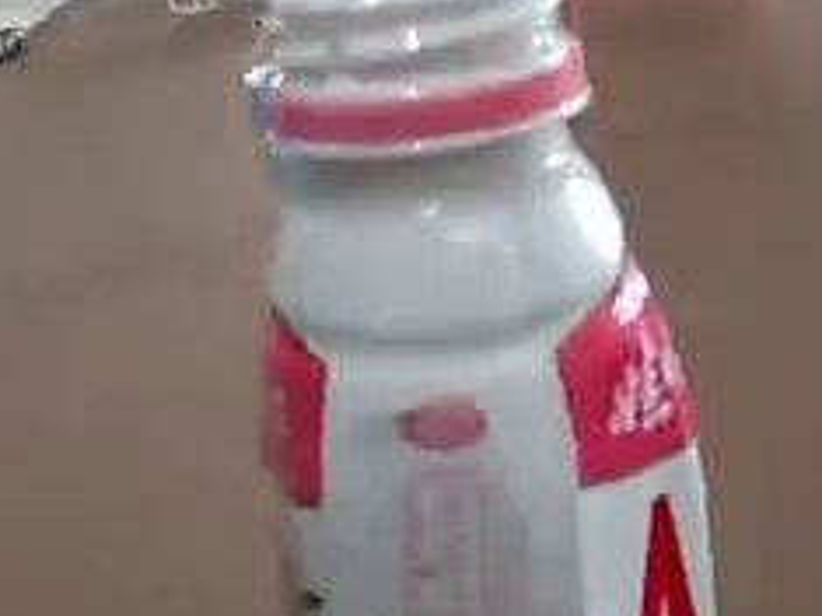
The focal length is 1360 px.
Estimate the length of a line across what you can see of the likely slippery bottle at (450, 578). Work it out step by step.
Actual size ≈ 5.6 cm
Edge pixels: (292, 601), (707, 542)
Apparent size = √((707 - 292)² + (601 - 542)²) = 419 px
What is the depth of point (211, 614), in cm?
40.0
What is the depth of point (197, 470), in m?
0.483
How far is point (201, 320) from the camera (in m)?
0.617
